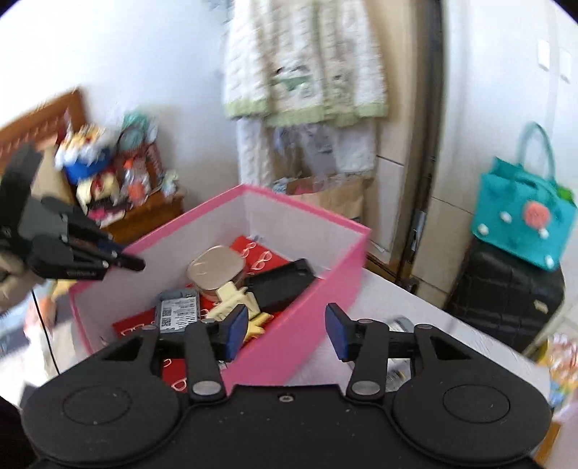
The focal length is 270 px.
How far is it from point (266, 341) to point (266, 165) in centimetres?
77.5

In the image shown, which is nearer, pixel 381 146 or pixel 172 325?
pixel 172 325

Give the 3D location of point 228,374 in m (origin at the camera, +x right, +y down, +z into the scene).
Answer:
(-0.039, 0.086, 0.169)

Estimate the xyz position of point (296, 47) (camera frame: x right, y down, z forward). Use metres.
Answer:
(0.033, -0.603, 0.636)

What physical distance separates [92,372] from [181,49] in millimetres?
1402

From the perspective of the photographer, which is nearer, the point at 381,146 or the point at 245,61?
the point at 245,61

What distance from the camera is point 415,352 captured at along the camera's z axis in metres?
0.077

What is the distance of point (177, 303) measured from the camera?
33.6 centimetres

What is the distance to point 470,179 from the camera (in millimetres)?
705

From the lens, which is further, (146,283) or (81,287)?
(146,283)

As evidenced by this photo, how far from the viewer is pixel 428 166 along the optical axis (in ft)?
2.728

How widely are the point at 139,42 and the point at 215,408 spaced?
1.402 meters

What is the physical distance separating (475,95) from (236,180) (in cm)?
128.7

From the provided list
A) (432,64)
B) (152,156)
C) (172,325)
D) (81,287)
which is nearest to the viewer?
(81,287)

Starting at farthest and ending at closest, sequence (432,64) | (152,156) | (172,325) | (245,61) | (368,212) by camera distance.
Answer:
(368,212) → (152,156) → (432,64) → (245,61) → (172,325)

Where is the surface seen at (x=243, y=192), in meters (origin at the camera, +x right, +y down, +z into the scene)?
(-0.064, -0.086, 0.401)

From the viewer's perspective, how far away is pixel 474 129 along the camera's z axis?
615 mm

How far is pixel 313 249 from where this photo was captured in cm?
35.5

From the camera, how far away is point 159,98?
1.031m

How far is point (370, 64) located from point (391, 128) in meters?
0.301

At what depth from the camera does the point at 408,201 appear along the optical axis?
1130mm

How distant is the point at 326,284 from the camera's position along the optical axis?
239 millimetres

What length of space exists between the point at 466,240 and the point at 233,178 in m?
1.230
